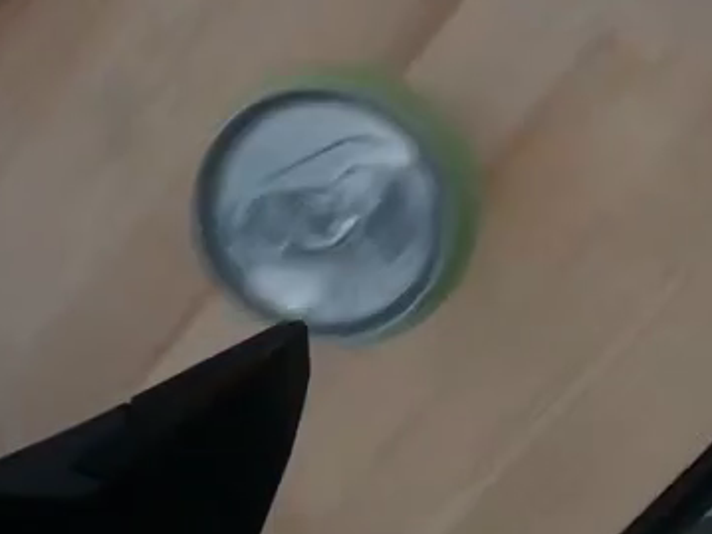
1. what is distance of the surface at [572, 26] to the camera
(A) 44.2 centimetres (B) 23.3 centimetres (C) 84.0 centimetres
B
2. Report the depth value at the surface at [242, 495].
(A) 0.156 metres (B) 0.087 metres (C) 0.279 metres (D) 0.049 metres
B
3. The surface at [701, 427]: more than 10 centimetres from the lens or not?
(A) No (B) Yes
B
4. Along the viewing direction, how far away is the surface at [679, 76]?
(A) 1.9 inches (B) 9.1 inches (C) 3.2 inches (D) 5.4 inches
B
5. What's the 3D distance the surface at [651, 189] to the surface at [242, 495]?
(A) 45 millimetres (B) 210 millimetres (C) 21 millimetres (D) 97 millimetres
B
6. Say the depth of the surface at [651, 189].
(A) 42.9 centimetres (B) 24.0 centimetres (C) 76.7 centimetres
B
